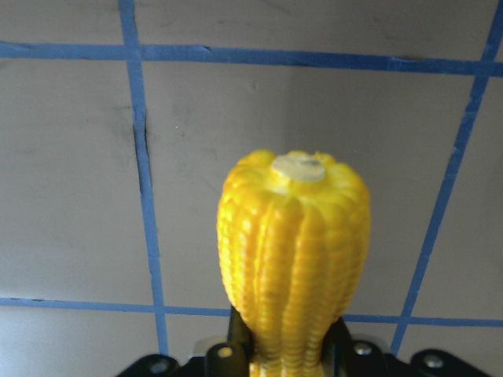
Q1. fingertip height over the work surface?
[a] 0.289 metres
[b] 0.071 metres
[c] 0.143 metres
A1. [c]

